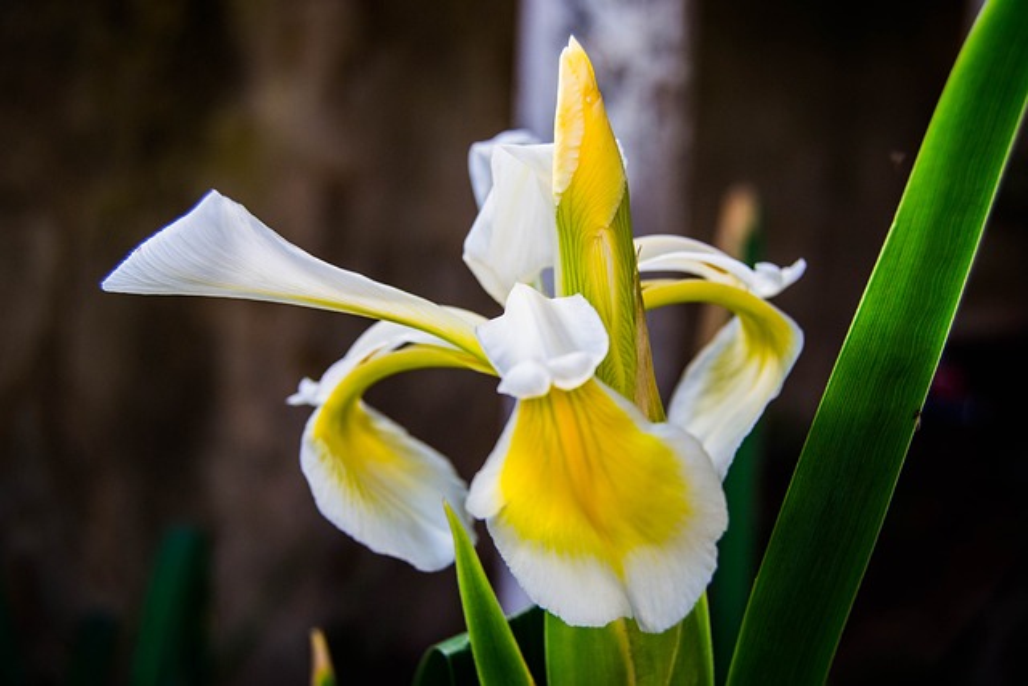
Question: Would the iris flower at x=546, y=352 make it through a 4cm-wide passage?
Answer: no

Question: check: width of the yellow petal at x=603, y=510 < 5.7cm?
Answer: yes

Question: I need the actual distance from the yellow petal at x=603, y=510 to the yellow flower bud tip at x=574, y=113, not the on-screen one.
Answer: around 5.7cm

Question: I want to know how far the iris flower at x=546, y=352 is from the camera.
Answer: around 21.3cm

